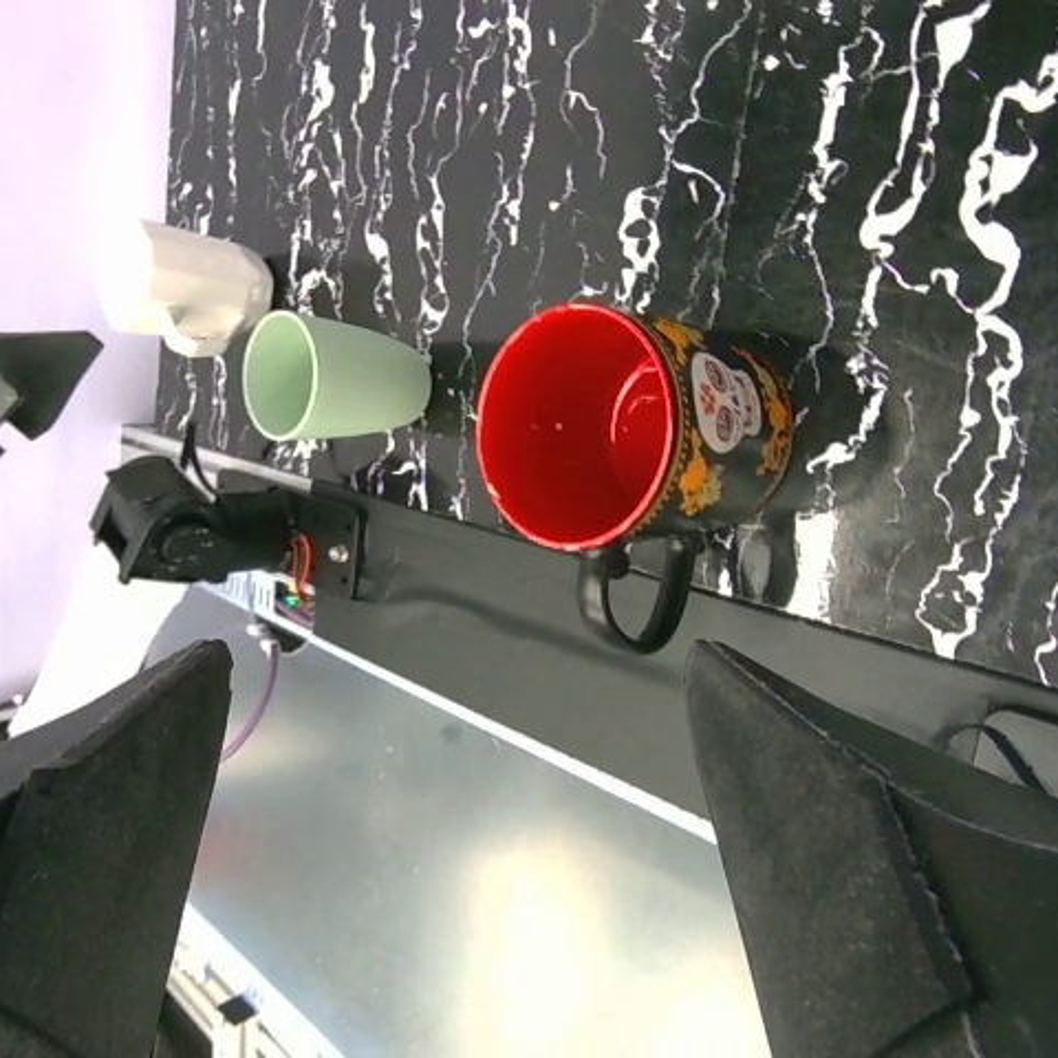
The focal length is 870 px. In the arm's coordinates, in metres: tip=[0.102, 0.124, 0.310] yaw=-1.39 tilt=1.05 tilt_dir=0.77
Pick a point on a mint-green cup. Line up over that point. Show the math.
Mint-green cup: pixel (320, 380)
Where the gripper would land: (960, 548)
Error right in the picture ≈ -0.306 m
Error up in the picture ≈ 0.089 m
Picture right, in the arm's axes = (cos(yaw), sin(yaw)) = (cos(-1.39), sin(-1.39)) = (0.180, -0.984)
Picture up, in the arm's axes = (-sin(yaw), cos(yaw)) = (0.984, 0.180)
Move = error right · picture right + error up · picture up = -0.306 · (0.180, -0.984) + 0.089 · (0.984, 0.180) = (0.032, 0.317) m
New position = tip + move = (0.102, 0.124) + (0.032, 0.317) = (0.134, 0.441) m
Distance to move = √(0.032² + 0.317²) = 0.319 m
Already lined up (within 0.02 m)? 0.319 ≥ 0.02, so no
